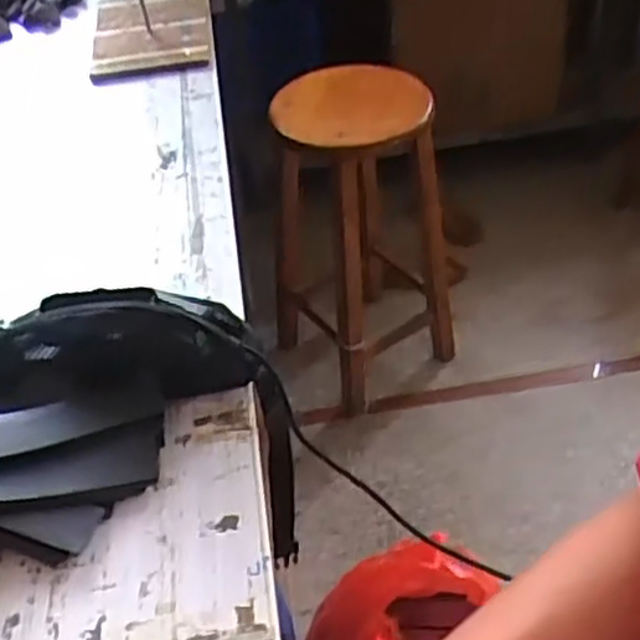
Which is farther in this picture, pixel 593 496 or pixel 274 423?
pixel 593 496

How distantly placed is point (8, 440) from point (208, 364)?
0.594ft

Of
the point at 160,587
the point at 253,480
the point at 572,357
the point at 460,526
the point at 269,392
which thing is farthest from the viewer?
the point at 572,357

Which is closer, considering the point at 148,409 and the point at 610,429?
the point at 148,409

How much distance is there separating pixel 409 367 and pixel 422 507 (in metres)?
0.303

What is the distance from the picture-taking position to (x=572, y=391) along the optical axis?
1.725 m

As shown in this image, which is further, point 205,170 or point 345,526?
point 345,526

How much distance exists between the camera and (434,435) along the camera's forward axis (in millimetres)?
1673

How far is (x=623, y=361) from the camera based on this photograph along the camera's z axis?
5.726 feet

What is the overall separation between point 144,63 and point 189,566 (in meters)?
0.856

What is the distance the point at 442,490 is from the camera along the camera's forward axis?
162.8 cm

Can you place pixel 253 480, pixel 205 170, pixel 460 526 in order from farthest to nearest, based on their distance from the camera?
pixel 460 526 > pixel 205 170 > pixel 253 480

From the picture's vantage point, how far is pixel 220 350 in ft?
2.423

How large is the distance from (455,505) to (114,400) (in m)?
1.030

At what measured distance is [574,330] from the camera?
6.054 feet

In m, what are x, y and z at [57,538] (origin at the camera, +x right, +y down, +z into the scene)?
(-0.209, 0.174, 0.646)

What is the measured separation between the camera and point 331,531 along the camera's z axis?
1.590 metres

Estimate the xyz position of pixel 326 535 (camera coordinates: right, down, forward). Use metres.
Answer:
(0.013, 0.420, 1.582)

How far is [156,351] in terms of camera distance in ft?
2.391

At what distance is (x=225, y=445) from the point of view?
0.707 meters

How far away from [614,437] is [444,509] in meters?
0.371

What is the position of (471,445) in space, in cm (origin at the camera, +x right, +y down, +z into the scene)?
(31.1, 25.8, 166.5)

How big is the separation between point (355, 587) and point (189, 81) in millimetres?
758
